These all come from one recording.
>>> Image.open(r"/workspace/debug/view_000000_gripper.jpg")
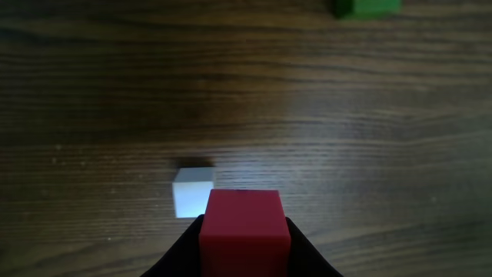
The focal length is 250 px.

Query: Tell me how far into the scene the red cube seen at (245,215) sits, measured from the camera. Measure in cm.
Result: Maybe 8.2 cm.
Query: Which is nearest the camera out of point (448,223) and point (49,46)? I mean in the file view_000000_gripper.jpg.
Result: I'd say point (49,46).
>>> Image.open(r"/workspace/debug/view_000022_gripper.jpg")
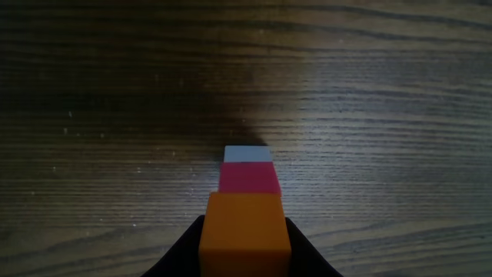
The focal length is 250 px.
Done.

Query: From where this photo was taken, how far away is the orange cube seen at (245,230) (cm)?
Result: It's about 7.5 cm away.
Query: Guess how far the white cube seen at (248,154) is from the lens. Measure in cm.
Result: Roughly 13.2 cm.
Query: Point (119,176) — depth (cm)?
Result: I'd say 15.3 cm.
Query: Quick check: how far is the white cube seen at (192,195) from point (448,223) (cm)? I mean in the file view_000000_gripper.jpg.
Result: Close to 21.2 cm.
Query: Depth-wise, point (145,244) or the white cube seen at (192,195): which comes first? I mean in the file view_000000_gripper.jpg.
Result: The white cube seen at (192,195) is closest.
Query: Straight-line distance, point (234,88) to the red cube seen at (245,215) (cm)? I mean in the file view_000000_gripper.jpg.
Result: About 11.0 cm.
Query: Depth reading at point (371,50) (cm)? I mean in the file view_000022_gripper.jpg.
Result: About 13.1 cm from the camera.
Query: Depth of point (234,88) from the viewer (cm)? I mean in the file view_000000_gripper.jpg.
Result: The camera is 17.3 cm from point (234,88).
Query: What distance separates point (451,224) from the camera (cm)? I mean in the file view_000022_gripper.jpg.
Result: The camera is 17.4 cm from point (451,224).
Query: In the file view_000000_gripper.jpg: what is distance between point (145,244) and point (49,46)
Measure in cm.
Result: Estimated: 15.8 cm.
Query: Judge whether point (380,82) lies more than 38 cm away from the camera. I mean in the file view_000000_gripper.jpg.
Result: No.
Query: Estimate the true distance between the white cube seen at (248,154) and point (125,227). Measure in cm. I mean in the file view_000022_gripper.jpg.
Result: approx 10.2 cm
